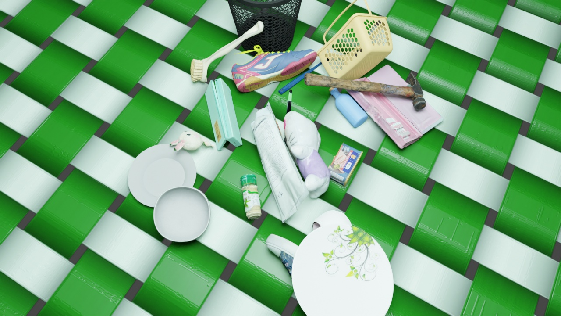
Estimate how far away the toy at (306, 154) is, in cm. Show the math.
Opposite edges: (290, 110), (325, 191)
Physical size ≈ 21.9 cm
Size in the image = √((325 - 290)² + (191 - 110)²) = 88 px
Focal length ≈ 400 px
Distance from the camera = focal length · physical size / size in the image = 400 · 21.9 / 88 = 99.5 cm
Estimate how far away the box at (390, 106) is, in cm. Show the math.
Opposite edges: (356, 79), (415, 141)
Physical size ≈ 23.6 cm
Size in the image = √((415 - 356)² + (141 - 79)²) = 86 px
Distance from the camera = focal length · physical size / size in the image = 400 · 23.6 / 86 = 109.8 cm
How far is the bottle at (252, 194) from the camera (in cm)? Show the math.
Opposite edges: (247, 174), (254, 219)
Physical size ≈ 11.4 cm
Size in the image = √((254 - 247)² + (219 - 174)²) = 46 px
Distance from the camera = focal length · physical size / size in the image = 400 · 11.4 / 46 = 99.1 cm
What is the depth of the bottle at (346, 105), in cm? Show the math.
Opposite edges: (330, 89), (363, 123)
Physical size ≈ 13.0 cm
Size in the image = √((363 - 330)² + (123 - 89)²) = 47 px
Distance from the camera = focal length · physical size / size in the image = 400 · 13.0 / 47 = 110.6 cm
